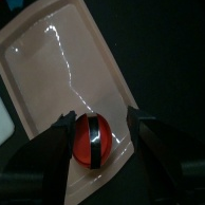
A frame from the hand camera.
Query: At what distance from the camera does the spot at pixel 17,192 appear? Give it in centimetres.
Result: Approximately 6.9 centimeters
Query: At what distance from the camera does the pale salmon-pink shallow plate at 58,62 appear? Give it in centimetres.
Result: Approximately 24.6 centimeters
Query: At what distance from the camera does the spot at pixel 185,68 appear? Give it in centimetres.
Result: Approximately 27.7 centimeters
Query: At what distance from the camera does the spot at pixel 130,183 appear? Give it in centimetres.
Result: Approximately 24.4 centimeters
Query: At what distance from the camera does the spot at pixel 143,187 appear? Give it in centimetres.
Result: Approximately 24.6 centimeters
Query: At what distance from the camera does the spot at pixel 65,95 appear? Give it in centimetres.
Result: Approximately 24.2 centimeters
